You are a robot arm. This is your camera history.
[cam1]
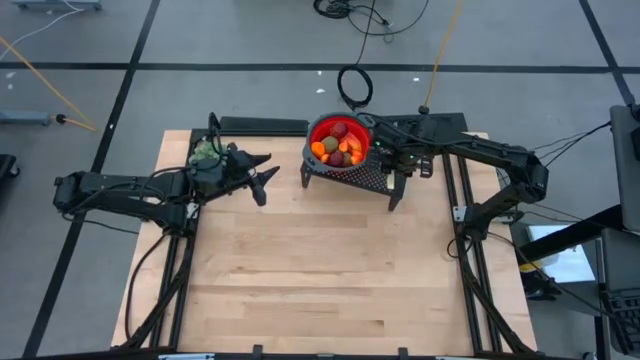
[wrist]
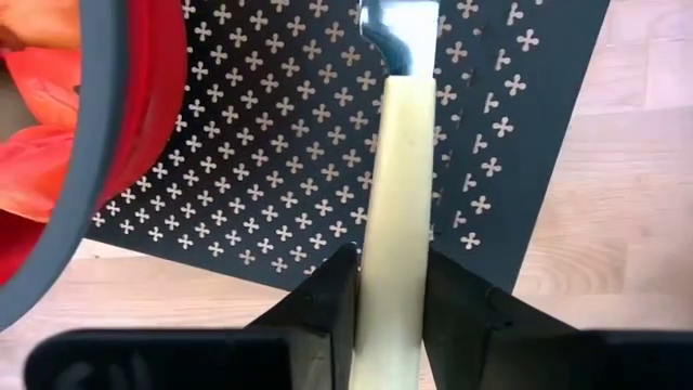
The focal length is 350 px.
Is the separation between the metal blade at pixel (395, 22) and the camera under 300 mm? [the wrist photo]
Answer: yes
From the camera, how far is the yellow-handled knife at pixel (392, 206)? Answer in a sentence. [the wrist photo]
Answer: Its depth is about 93 mm.
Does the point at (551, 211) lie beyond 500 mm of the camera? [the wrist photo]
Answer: no
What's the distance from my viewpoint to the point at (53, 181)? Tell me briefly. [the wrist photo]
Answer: Somewhere near 97 mm.
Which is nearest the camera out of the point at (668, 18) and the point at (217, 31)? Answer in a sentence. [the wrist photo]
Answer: Pretty sure it's the point at (217, 31).
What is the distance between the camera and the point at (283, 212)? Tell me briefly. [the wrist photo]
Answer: Around 160 mm.
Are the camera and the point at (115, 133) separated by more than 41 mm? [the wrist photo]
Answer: yes
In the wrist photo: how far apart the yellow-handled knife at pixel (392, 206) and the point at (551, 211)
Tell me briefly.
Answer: About 233 mm.
